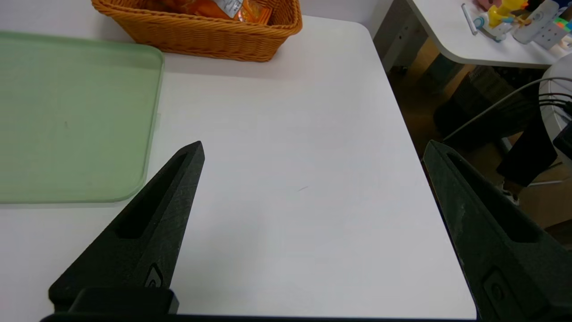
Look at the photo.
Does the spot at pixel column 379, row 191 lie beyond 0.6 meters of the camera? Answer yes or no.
no
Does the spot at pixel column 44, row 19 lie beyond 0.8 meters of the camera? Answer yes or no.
no
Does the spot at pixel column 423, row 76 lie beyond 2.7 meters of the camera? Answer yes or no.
no
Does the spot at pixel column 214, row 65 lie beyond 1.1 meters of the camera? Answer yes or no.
no
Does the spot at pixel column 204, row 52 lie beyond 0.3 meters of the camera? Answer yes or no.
yes
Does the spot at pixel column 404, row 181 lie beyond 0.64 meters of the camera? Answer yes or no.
no
